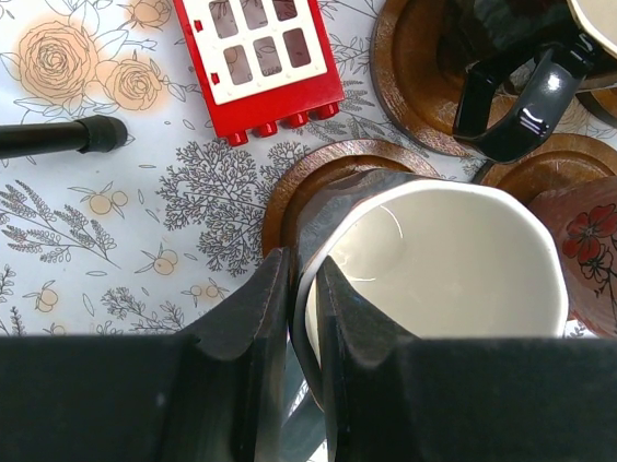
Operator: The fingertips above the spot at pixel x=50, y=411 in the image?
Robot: Yes
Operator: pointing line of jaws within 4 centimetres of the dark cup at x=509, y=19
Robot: No
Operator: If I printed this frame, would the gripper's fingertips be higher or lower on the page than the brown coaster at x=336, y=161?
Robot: Lower
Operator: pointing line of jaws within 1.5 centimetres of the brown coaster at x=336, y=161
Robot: No
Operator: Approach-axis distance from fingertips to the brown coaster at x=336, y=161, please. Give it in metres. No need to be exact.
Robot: 0.09
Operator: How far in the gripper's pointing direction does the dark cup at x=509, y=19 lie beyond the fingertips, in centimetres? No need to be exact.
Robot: 7
